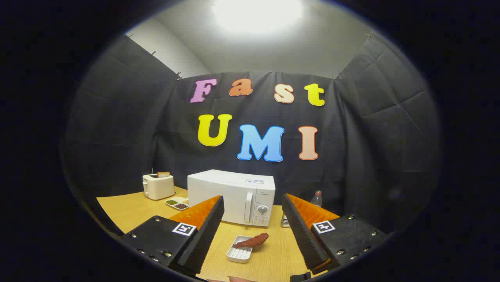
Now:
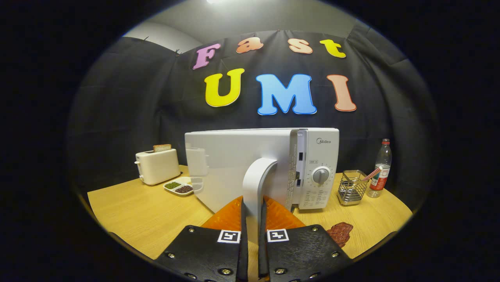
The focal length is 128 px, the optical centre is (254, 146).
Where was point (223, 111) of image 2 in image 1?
[211, 149]
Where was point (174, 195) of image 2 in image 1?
[174, 209]
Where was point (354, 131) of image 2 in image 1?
[311, 175]
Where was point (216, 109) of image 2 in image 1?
[205, 146]
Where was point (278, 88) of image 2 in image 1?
[255, 139]
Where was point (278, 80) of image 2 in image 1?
[257, 131]
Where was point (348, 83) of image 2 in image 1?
[316, 134]
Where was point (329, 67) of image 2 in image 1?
[303, 117]
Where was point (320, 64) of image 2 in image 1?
[296, 115]
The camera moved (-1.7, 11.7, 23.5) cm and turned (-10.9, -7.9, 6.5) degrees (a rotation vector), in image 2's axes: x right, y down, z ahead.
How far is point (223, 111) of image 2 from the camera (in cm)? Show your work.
In image 1: (211, 149)
Lens distortion: too large to triangulate
Estimated depth ≈ 71.4 cm
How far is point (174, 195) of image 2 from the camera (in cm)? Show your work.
In image 1: (174, 209)
Lens distortion: too large to triangulate
Estimated depth ≈ 33.6 cm
